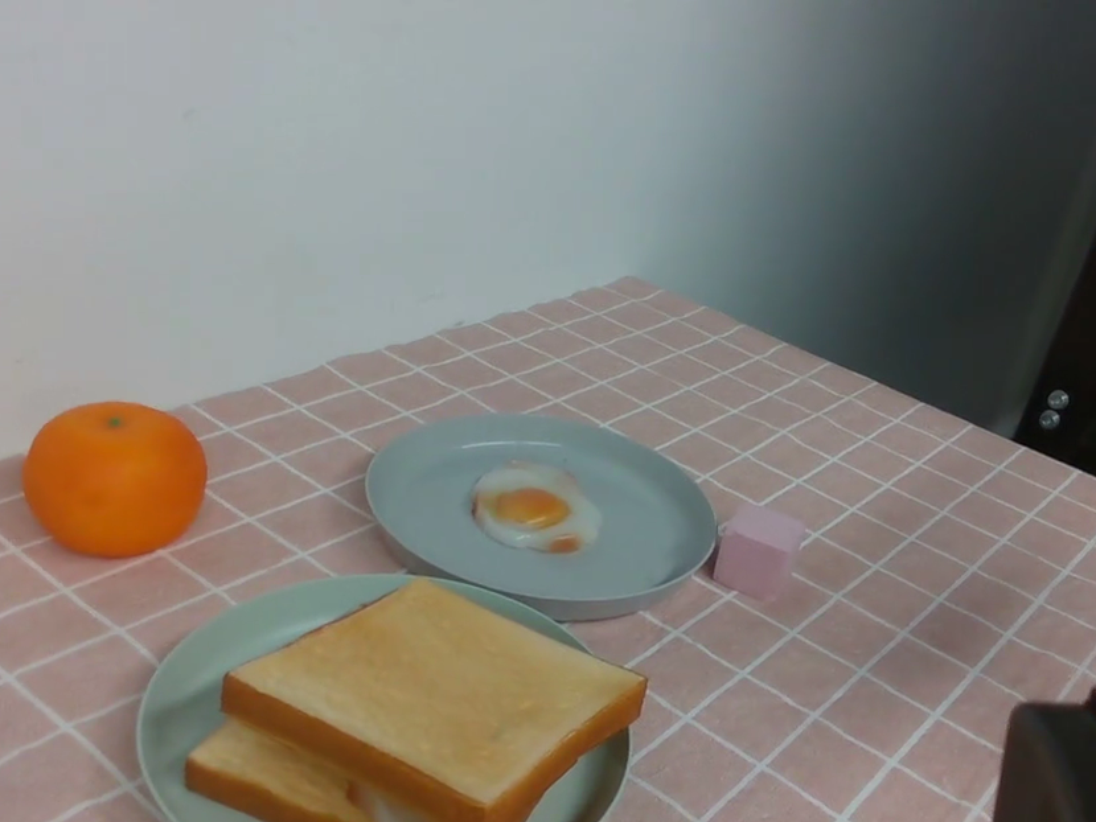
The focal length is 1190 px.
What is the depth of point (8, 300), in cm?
58.2
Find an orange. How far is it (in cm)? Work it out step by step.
Location: (117, 464)
Opposite edges: (115, 402), (115, 557)
Apparent size = 557 - 402 = 155 px
Physical size: about 7.0 cm
Distance = focal length * physical size / apparent size = 1190 * 7.0 / 155 = 53.7 cm
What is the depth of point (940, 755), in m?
0.552
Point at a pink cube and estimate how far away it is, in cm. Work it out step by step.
Location: (763, 537)
Opposite edges: (741, 591), (772, 511)
Apparent size = sqrt((772 - 741)^2 + (591 - 511)^2) = 86 px
Physical size: about 4.6 cm
Distance = focal length * physical size / apparent size = 1190 * 4.6 / 86 = 63.7 cm
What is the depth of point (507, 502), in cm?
63.3
